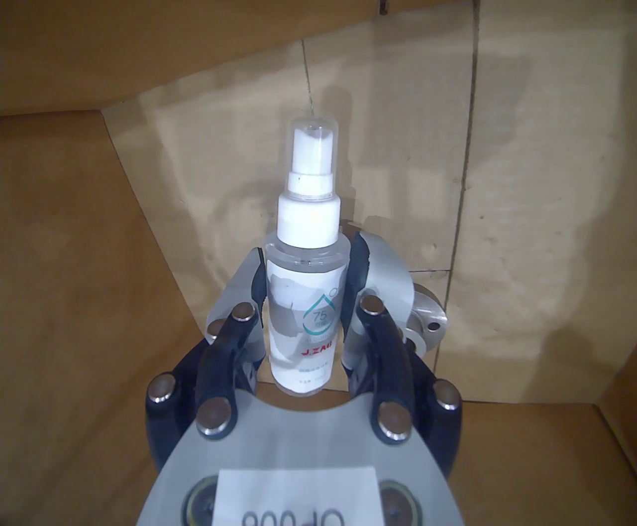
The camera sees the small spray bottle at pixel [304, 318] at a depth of 11.2 cm.
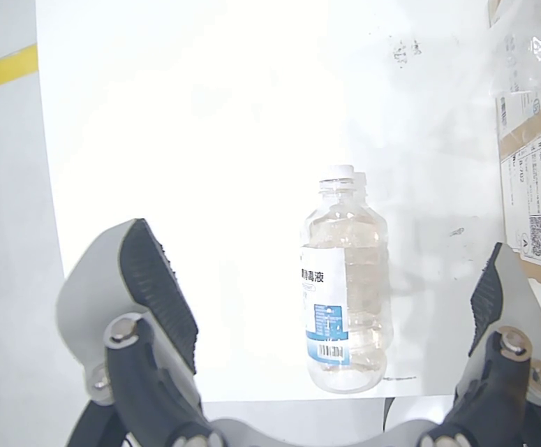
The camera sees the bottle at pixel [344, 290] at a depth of 24.5 cm.
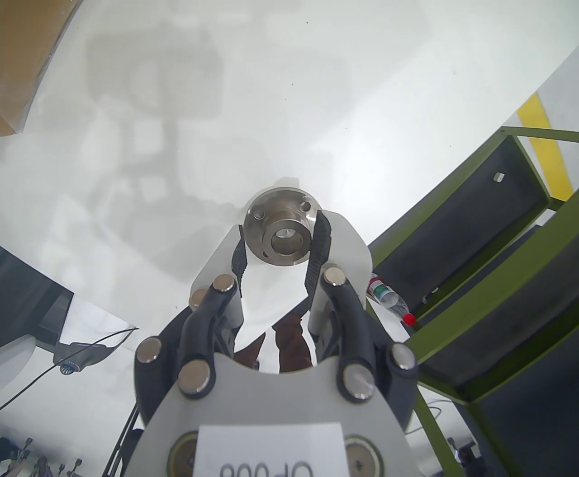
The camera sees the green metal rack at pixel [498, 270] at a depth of 41.9 cm.
